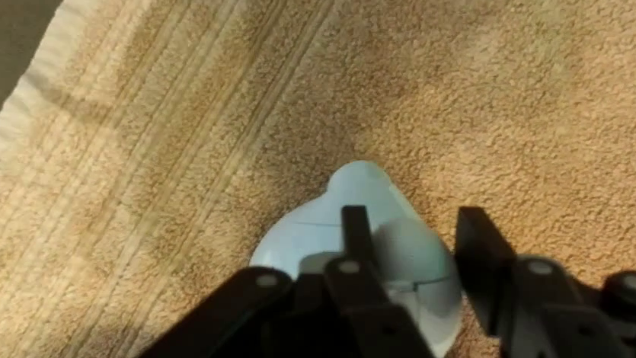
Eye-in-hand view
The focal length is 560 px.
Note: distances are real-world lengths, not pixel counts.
- dist point (83, 250) to point (465, 350): 184 millimetres.
- d_depth(point (465, 350), point (283, 284)): 146 millimetres.
- point (349, 72) to point (243, 210) dist: 82 millimetres.
- viewer distance to point (84, 219): 255 millimetres.
- depth of point (349, 72): 263 millimetres.
- closer to viewer point (243, 210) vs point (257, 302): Point (257, 302).
